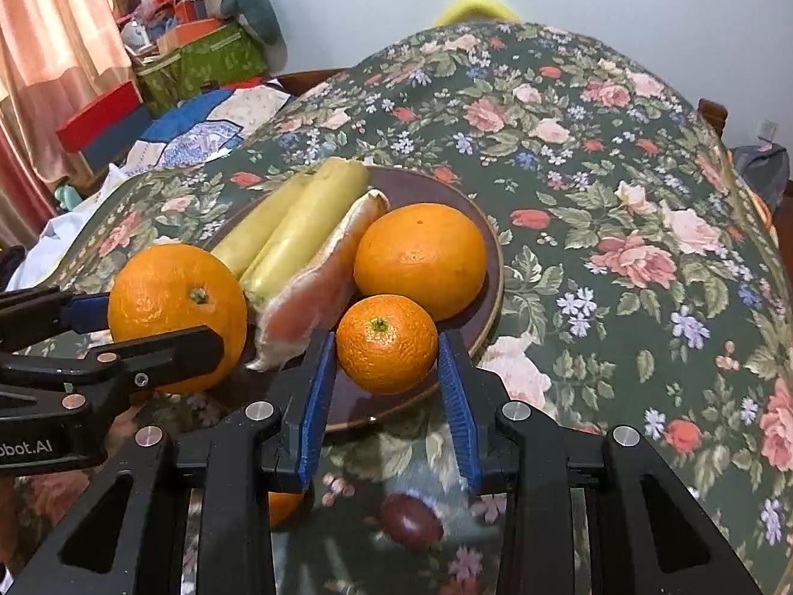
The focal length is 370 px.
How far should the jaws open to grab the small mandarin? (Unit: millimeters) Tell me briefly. Something like 31 millimeters.
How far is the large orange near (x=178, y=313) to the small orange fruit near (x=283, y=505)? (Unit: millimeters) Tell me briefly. About 84 millimeters apart.
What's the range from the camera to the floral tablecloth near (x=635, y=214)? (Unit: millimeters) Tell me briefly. Around 227 millimeters.
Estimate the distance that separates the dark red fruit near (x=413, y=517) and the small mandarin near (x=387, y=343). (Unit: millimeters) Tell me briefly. It comes to 70 millimeters.
